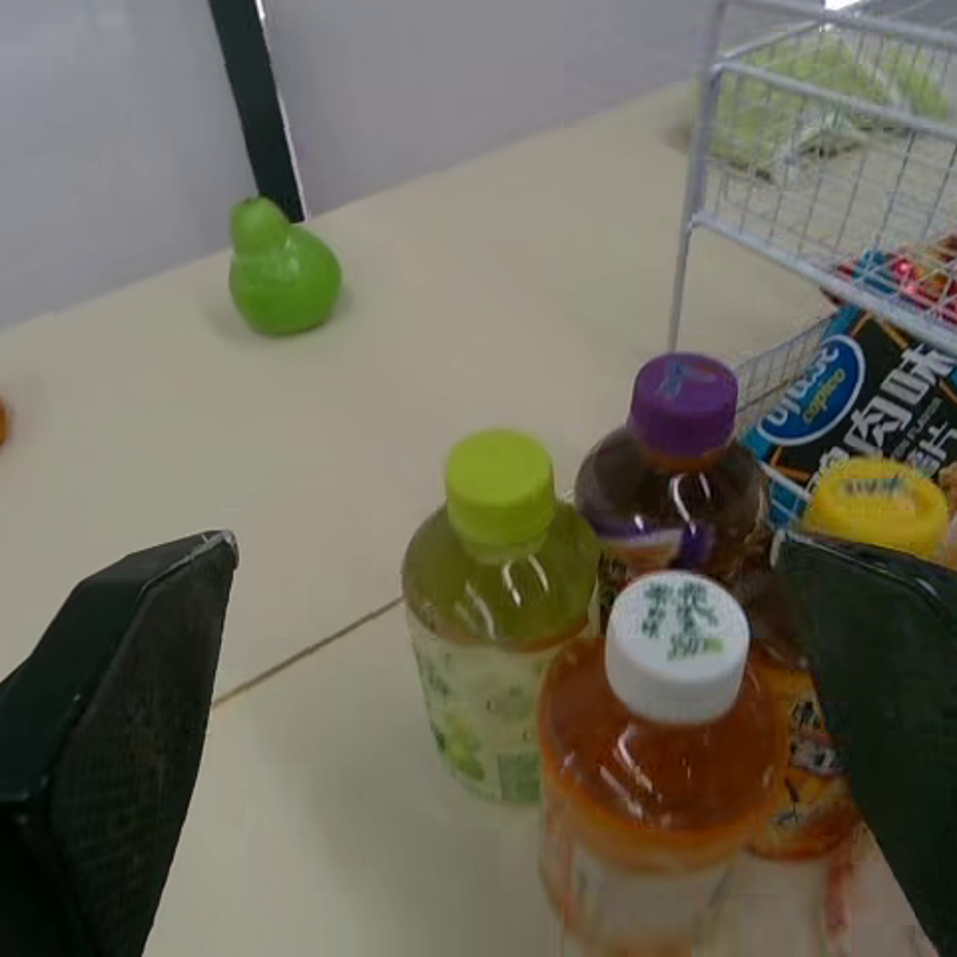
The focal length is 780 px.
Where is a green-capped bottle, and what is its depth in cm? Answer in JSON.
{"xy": [501, 563], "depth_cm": 21.4}
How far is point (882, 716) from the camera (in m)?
0.080
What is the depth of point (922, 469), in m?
0.283
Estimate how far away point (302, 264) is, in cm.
50.8
